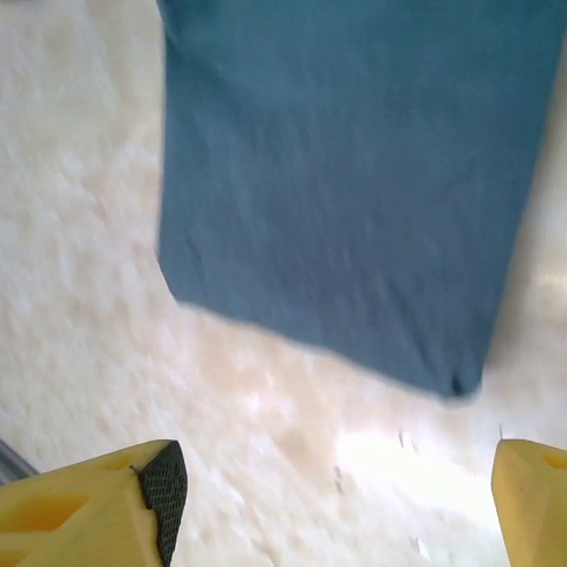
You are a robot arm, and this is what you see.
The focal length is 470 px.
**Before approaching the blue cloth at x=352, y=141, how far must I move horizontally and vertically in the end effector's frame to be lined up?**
right by 0.9 cm, then up by 3.8 cm

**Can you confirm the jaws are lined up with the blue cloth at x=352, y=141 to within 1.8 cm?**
nope

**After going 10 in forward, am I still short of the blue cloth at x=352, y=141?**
nope

